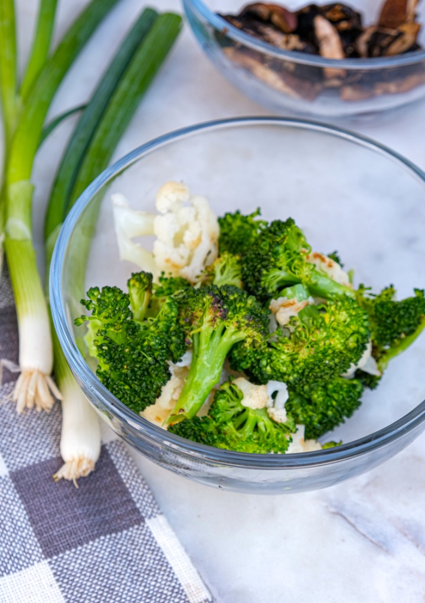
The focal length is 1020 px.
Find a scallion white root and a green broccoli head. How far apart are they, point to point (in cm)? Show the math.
Scallion white root: at (76, 426), depth ≈ 40.5 cm
Green broccoli head: at (310, 346), depth ≈ 38.3 cm
Gap across the image ≈ 9.6 cm
Depth gap = 40.5 - 38.3 = 2.2 cm
Total distance = √(gap across the image² + depth gap²) = √(9.6² + 2.2²) = 9.8 cm
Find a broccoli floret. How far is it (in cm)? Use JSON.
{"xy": [214, 337], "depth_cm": 38.1}
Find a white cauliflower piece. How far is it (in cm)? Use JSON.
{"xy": [185, 233], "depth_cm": 41.9}
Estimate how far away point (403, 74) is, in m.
0.49
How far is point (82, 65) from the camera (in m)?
0.55
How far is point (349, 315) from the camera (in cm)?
38.9
